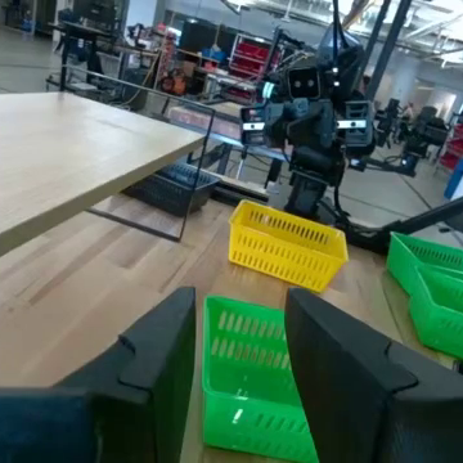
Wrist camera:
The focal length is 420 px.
<question>Would translating the gripper in the image's +x direction increase its horizontal distance from the yellow basket at <286, 246>?</question>
<answer>no</answer>
<question>When the yellow basket at <286, 246> is moved to the green basket at <254, 412>, is the motion up or down in the image?</question>
<answer>down</answer>
<question>Which side of the green basket at <254, 412> are the gripper jaws on in the image, right or left?</question>
<answer>left</answer>
<question>Depth from the camera, the yellow basket at <286, 246> as reference: is the green basket at <254, 412> farther or closer?</question>
<answer>closer</answer>
